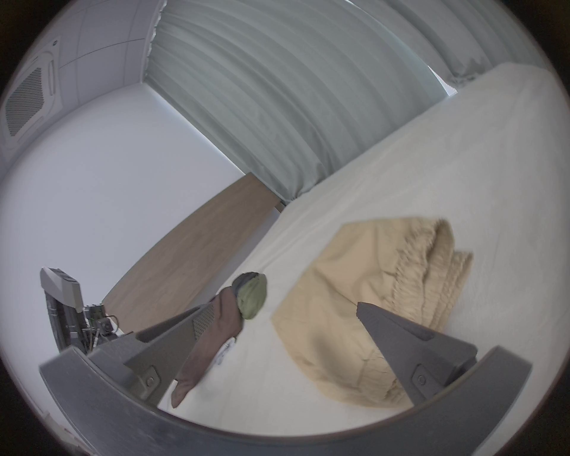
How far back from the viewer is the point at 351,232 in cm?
26.6

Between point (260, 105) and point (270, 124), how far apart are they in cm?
16.8

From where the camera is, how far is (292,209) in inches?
42.63

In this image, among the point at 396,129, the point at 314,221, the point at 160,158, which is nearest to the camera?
the point at 314,221

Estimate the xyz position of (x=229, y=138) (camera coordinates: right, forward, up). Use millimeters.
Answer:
(-483, 1202, 800)

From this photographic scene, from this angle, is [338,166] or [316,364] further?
[338,166]

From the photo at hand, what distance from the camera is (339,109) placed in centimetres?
74.6

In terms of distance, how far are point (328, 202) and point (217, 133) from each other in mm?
1227

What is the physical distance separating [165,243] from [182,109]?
53.56 inches

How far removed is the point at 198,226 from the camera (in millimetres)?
952

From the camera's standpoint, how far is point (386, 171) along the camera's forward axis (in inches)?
15.67

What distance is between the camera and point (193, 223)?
94.1 centimetres

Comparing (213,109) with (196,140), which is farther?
(196,140)

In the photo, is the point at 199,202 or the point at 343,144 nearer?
the point at 343,144

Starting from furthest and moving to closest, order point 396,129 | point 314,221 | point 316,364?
point 396,129
point 314,221
point 316,364

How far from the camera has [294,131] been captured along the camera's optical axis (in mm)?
948

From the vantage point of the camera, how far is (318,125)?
2.879 ft

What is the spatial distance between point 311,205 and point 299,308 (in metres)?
0.624

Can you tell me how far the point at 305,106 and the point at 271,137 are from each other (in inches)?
13.78

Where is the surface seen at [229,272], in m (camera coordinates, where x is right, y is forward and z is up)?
(-0.363, 0.968, -0.290)

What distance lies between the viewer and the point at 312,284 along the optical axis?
8.82 inches

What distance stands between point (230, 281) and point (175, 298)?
34.9 centimetres

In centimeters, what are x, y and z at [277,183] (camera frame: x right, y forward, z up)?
(-5.7, 133.3, 39.8)
